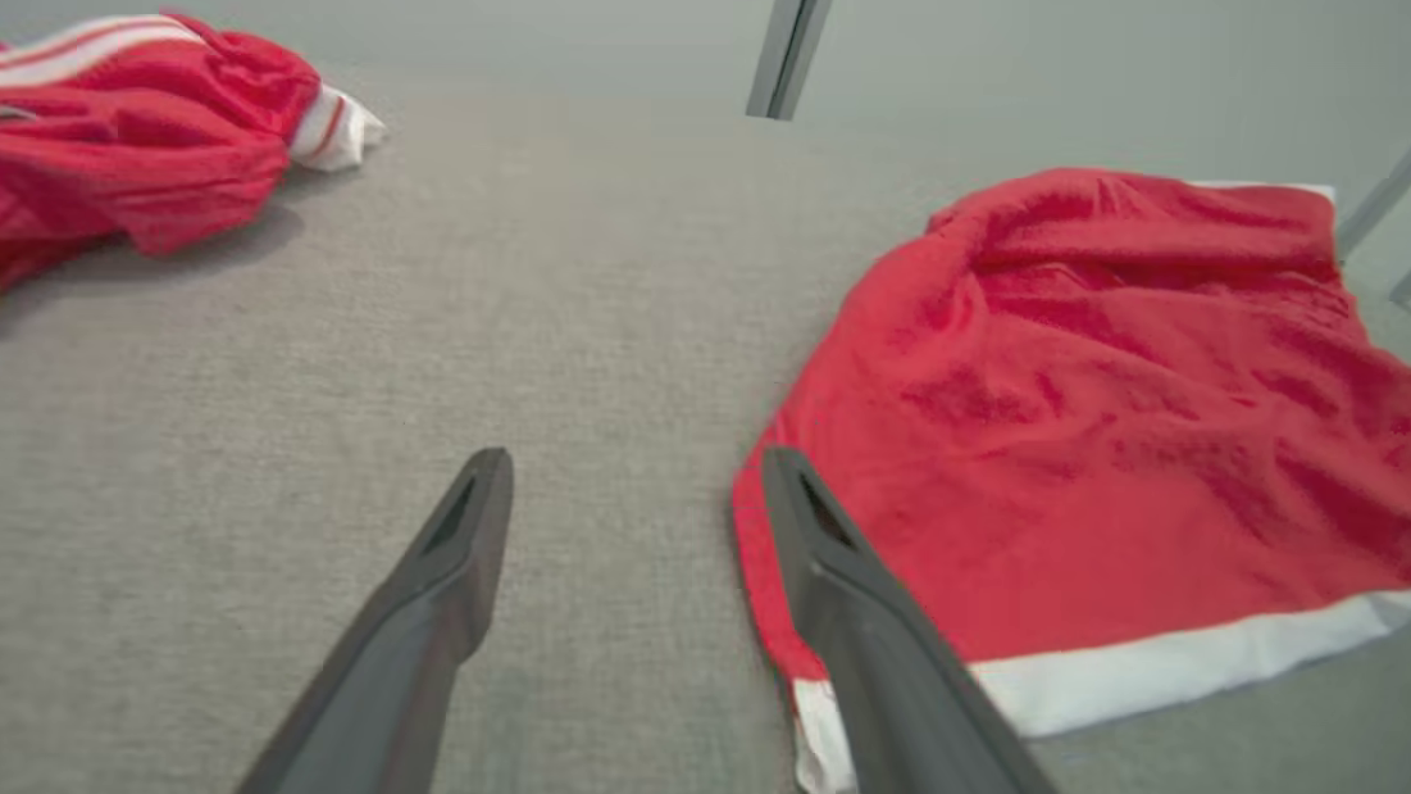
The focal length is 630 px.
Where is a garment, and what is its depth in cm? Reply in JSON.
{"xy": [1138, 462], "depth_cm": 20.8}
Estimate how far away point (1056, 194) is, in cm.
24.5
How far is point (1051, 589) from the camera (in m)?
0.175
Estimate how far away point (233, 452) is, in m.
0.157
